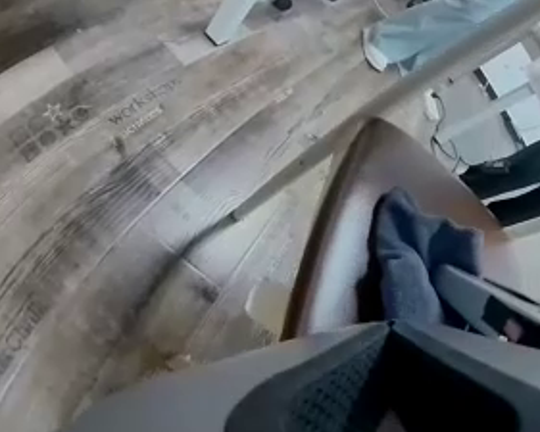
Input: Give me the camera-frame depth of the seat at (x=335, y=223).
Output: around 21.4 cm
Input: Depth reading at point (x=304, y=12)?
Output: around 99.0 cm
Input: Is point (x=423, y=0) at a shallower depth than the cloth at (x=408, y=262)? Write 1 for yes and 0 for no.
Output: 0
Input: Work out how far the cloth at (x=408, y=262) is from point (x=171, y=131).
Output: around 57.3 cm
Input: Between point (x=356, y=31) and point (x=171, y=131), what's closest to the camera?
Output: point (x=171, y=131)
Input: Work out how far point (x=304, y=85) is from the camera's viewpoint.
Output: around 86.6 cm
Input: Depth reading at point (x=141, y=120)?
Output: around 60.4 cm
